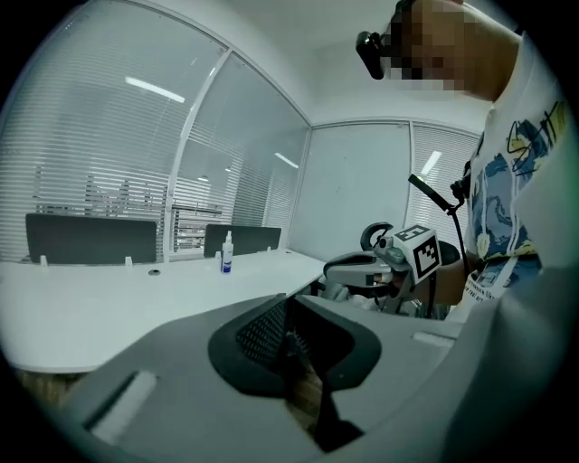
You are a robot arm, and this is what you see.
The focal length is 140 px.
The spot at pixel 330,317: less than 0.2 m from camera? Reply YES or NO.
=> YES.
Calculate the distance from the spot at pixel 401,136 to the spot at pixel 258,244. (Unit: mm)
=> 1827 mm.
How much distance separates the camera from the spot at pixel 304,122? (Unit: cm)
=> 146.6 cm.
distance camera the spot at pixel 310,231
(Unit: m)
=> 1.540 m.
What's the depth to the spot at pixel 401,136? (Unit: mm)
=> 996 mm.
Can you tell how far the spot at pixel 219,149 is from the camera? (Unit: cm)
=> 83.5 cm.
